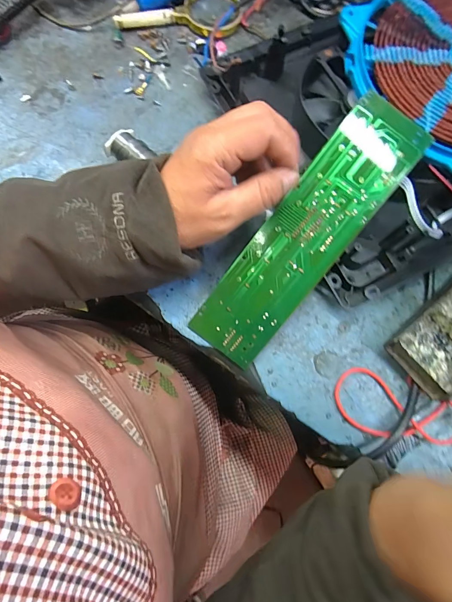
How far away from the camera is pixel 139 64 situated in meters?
0.41

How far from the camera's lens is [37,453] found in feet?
0.61

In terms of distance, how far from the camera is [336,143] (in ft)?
0.96

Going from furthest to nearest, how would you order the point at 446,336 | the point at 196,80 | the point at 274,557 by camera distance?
the point at 196,80 → the point at 446,336 → the point at 274,557

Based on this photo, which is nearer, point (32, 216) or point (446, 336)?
point (32, 216)

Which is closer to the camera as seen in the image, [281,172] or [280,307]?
[281,172]

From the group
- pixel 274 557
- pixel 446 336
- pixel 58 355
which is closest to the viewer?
pixel 274 557

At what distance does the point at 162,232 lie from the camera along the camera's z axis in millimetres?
246

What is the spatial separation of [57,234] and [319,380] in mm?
259

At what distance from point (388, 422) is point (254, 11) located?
50.8cm

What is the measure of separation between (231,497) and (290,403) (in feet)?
0.88

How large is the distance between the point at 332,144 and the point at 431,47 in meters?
0.17

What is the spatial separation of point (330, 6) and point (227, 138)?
355 millimetres

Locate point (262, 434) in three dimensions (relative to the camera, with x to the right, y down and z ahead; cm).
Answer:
(6.0, 22.3, 57.3)

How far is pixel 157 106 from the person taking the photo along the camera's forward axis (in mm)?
396

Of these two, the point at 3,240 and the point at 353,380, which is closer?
the point at 3,240

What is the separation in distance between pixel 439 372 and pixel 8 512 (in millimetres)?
337

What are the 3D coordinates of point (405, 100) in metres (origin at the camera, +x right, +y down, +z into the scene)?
(0.171, -0.191, 0.328)

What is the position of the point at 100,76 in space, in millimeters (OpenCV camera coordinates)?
(-146, -262, 401)

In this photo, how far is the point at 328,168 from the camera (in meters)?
0.30

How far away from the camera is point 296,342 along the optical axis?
33.5 centimetres

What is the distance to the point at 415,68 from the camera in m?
0.34

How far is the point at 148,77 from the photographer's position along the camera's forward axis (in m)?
0.40
